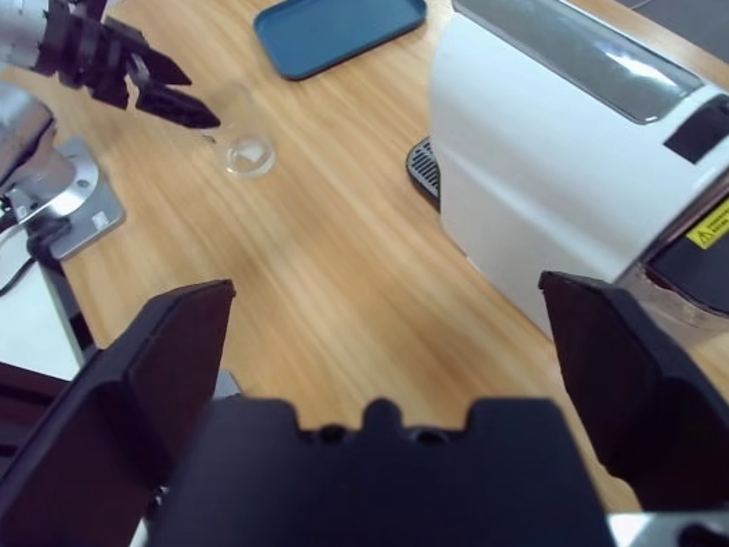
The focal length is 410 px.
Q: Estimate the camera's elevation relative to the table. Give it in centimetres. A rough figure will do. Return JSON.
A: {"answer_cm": 40}
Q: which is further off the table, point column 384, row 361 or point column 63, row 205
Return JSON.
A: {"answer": "point column 63, row 205"}
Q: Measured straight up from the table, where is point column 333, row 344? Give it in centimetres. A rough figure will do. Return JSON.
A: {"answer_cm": 0}
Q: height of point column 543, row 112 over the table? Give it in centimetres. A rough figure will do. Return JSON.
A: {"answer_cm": 20}
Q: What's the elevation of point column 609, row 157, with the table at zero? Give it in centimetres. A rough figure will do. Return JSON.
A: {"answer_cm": 21}
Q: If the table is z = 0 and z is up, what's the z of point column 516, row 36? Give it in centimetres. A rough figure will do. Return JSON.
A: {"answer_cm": 22}
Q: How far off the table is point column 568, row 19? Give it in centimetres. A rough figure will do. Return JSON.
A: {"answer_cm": 22}
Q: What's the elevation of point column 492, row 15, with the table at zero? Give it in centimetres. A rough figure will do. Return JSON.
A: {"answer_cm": 22}
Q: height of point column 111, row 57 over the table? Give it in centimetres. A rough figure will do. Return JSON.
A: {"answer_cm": 19}
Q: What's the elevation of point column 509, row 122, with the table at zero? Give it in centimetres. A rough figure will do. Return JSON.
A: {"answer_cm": 19}
